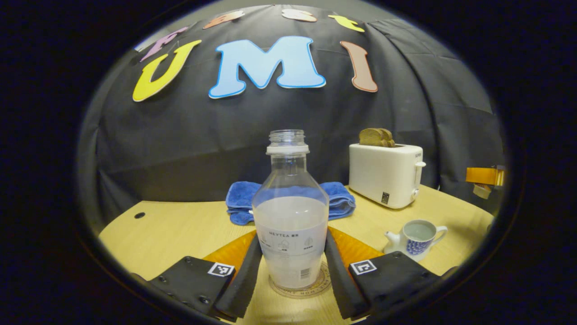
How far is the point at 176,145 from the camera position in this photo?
382 millimetres

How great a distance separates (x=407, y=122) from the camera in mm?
435

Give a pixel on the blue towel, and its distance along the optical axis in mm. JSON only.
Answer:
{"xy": [336, 198], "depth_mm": 318}

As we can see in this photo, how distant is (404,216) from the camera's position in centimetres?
24.1

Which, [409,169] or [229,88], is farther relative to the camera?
[229,88]

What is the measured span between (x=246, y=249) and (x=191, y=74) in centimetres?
60.4

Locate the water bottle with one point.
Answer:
(291,212)

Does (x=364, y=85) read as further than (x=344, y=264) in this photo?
Yes

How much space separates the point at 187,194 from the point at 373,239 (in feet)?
1.92

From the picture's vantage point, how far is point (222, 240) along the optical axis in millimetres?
243

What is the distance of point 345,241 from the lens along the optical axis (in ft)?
0.33

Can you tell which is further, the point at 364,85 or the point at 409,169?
the point at 364,85

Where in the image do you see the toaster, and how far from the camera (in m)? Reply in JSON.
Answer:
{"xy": [385, 174], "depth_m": 0.290}

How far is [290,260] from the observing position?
9.5cm

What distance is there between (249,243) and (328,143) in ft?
1.33

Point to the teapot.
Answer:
(417,239)

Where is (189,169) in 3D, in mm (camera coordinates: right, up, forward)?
(-341, -8, 408)

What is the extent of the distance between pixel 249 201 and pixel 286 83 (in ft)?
1.34

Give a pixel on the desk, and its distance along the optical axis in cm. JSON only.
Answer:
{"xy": [180, 225], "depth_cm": 27.9}

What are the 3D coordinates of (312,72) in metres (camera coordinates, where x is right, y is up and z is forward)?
(0.079, 0.352, 0.376)

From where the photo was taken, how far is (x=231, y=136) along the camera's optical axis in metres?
0.40

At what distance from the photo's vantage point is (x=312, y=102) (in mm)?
404
